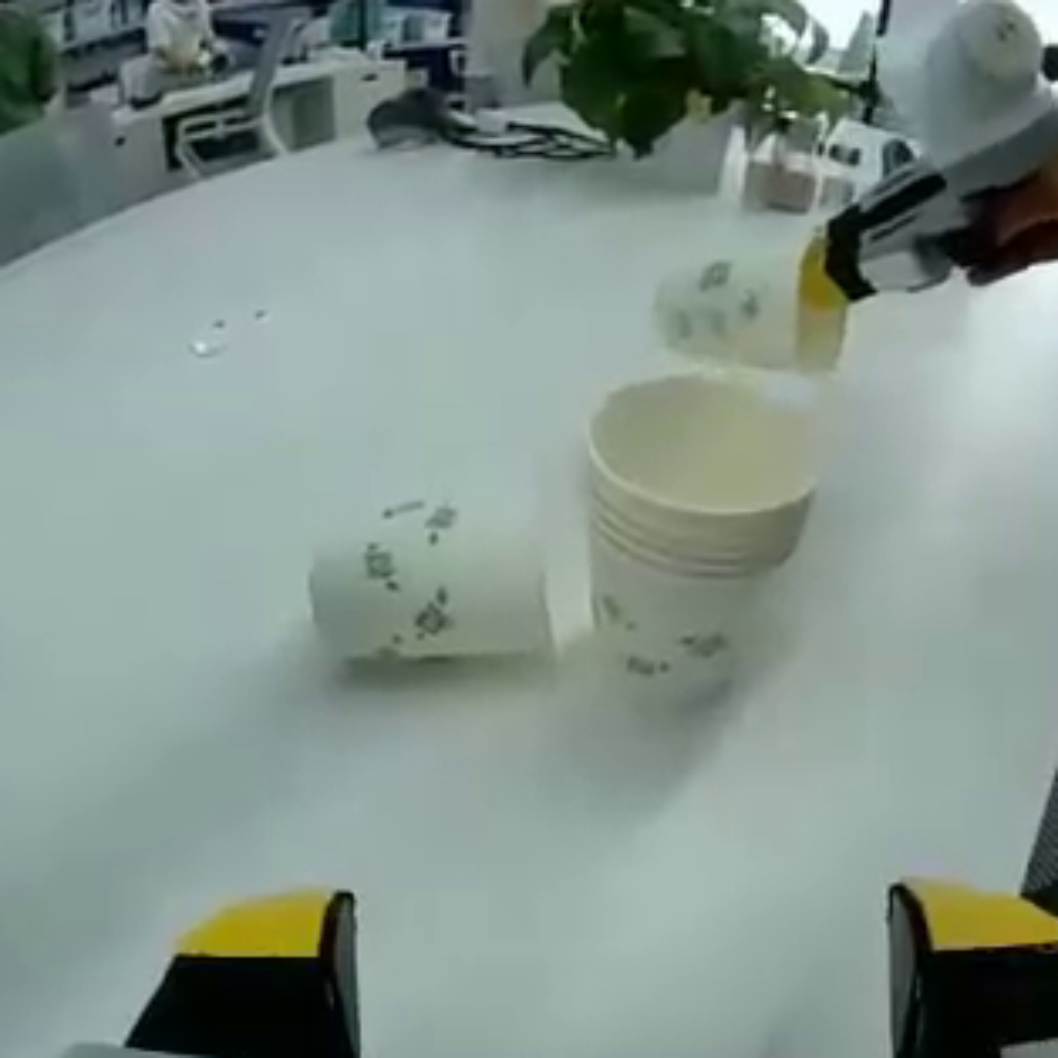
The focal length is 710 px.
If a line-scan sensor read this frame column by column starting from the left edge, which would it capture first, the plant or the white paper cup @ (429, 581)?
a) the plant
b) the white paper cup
b) the white paper cup

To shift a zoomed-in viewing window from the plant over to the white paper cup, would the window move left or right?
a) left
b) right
a) left

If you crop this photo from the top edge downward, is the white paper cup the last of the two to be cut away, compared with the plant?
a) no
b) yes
b) yes

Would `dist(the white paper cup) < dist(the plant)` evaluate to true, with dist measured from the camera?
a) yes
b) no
a) yes

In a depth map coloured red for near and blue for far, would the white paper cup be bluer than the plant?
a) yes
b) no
b) no

